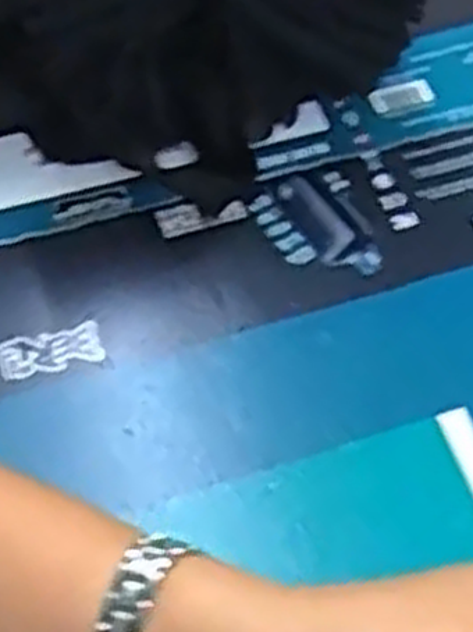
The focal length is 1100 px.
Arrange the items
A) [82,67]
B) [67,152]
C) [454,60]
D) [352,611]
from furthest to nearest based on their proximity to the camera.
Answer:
1. [454,60]
2. [67,152]
3. [82,67]
4. [352,611]

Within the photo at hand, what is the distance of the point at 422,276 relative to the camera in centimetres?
50.2

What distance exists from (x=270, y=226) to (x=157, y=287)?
59 mm

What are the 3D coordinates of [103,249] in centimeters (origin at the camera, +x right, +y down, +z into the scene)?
(-6.0, -3.0, 50.0)

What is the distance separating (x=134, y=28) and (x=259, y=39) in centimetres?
5.5

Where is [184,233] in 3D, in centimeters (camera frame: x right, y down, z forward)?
(-2.4, -3.8, 50.8)

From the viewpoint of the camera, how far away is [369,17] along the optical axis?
0.46 meters

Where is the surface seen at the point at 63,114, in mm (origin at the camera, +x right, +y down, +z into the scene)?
(-75, -86, 468)

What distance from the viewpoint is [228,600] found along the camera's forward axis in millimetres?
306

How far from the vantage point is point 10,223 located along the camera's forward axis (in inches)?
19.84

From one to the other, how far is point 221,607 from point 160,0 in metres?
0.23

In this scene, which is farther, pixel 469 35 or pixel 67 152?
pixel 469 35

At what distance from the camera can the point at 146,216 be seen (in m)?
0.51

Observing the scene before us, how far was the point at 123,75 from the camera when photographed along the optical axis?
44.3cm

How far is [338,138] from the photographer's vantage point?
20.97 inches

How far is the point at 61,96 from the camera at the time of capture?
456mm

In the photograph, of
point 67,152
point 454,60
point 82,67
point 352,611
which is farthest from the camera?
point 454,60

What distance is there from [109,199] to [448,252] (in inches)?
6.22

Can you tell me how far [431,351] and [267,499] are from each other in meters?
0.10

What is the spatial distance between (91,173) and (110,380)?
10.1 centimetres

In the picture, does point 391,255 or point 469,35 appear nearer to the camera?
point 391,255

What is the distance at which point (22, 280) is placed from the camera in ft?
1.60
